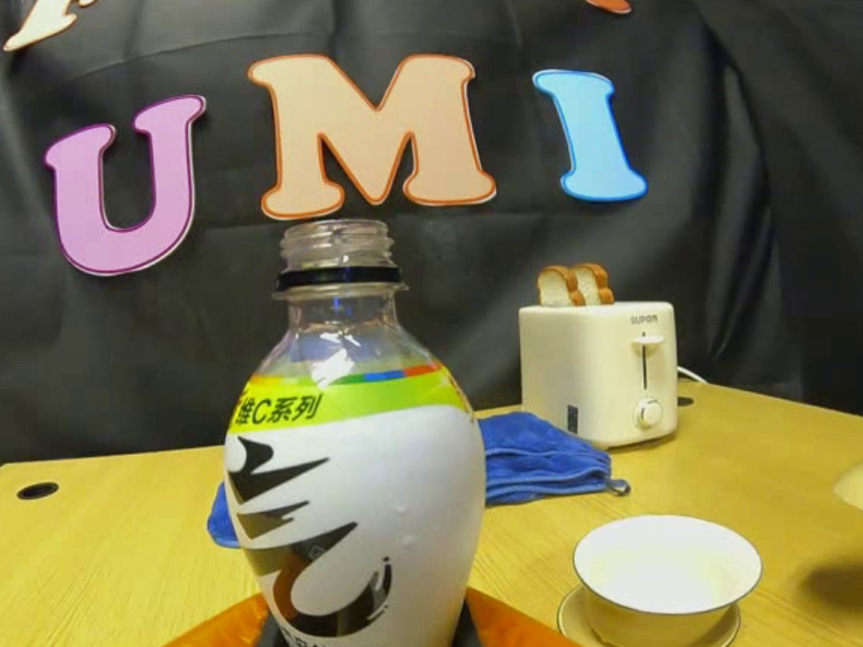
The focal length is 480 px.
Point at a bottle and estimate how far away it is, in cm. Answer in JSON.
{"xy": [357, 474], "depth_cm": 8.4}
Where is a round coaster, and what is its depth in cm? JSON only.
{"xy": [572, 620], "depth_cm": 18.2}
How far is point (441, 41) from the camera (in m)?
0.597
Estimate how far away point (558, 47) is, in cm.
63.2
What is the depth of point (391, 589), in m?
0.088
